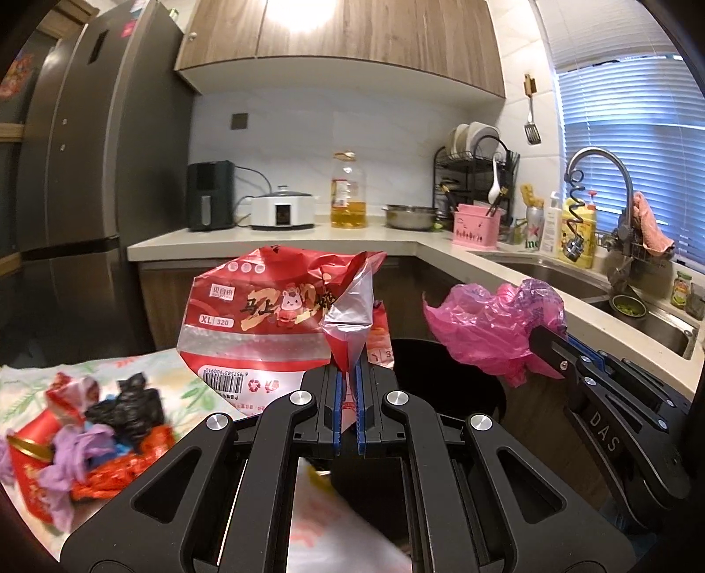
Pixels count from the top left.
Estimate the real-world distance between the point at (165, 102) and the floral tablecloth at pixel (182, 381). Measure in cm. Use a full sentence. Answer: The estimated distance from the floral tablecloth at pixel (182, 381) to the point at (165, 102) is 108.2 cm.
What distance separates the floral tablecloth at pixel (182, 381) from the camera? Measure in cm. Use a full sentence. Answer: From the lens, the floral tablecloth at pixel (182, 381) is about 36.3 cm away.
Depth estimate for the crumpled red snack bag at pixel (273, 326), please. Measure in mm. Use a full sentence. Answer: The distance between the lens and the crumpled red snack bag at pixel (273, 326) is 146 mm.
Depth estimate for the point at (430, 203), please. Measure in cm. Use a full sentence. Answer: In camera coordinates, the point at (430, 203) has a depth of 139.8 cm.
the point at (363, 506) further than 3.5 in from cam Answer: Yes.
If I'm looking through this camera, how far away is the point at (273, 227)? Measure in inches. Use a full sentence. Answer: The distance between the lens and the point at (273, 227) is 39.2 in.
